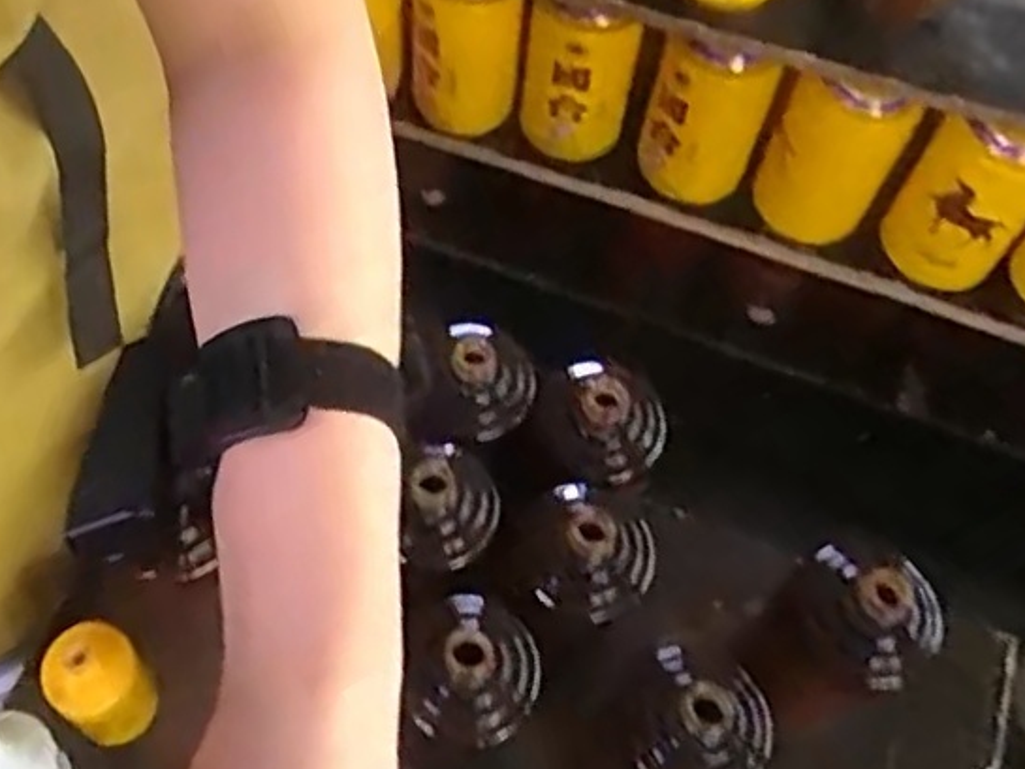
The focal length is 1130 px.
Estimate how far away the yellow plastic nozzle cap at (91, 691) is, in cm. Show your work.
Opposite edges: (66, 628), (134, 741)
True span ≈ 7.7 cm
Apparent span = √((134 - 66)² + (741 - 628)²) = 132 px
Depth = focal length · true span / apparent span = 1130 · 7.7 / 132 = 65.9 cm
